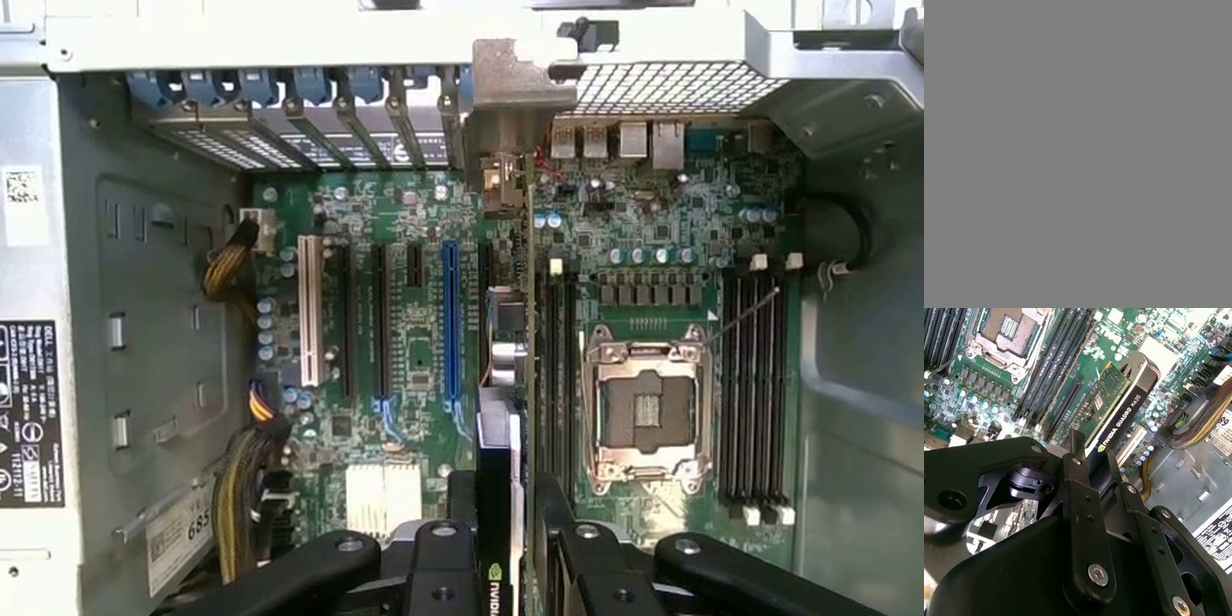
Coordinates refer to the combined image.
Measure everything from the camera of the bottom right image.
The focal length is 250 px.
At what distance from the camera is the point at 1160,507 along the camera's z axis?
12.7 centimetres

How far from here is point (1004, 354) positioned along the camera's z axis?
11.20 inches

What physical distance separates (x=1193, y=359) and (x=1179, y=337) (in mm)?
31

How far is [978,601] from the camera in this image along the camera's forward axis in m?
0.051

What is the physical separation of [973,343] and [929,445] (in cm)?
13.2

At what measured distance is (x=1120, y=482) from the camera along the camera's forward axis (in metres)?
0.137

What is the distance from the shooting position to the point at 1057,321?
272 mm

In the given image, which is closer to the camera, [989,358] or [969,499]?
[969,499]

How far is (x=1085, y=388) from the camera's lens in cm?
30.9

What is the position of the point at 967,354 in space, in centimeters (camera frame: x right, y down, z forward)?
(-12.5, -12.2, 28.6)

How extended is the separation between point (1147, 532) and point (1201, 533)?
0.178 m

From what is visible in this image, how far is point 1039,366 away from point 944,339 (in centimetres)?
10.7

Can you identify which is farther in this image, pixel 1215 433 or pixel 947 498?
pixel 1215 433

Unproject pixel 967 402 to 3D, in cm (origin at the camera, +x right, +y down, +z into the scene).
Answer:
(-13.7, -7.4, 31.4)

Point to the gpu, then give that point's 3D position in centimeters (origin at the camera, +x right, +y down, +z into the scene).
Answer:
(1121, 411), at (2.6, -3.0, 15.0)

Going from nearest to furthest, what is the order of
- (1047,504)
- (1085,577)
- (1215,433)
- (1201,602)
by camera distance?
1. (1085,577)
2. (1201,602)
3. (1047,504)
4. (1215,433)

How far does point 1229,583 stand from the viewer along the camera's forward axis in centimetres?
8.8

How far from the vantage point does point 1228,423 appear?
0.860ft
